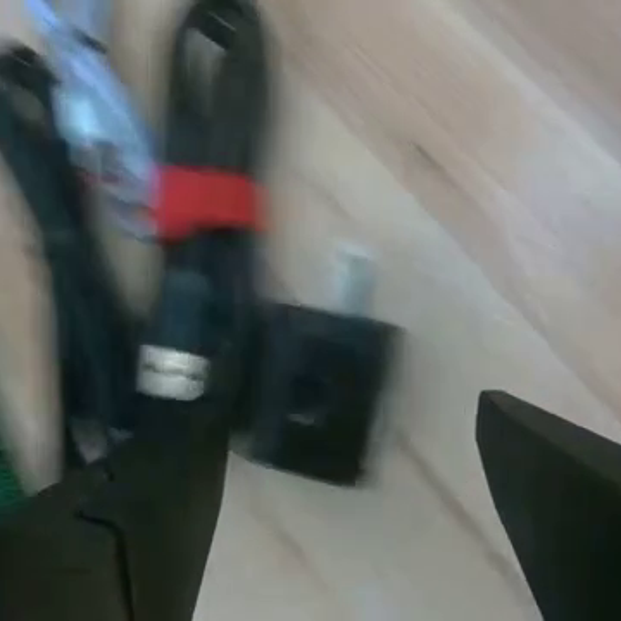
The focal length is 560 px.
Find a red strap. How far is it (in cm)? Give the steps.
Position in the image: (206, 197)
Edges: (157, 202), (256, 202)
Apparent span = 256 - 157 = 99 px
Real span ≈ 2.6 cm
Distance from the camera = focal length × real span / apparent span = 560 × 2.6 / 99 = 14.7 cm
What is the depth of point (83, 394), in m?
0.155
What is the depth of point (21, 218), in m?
0.193
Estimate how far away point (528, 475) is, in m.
0.087
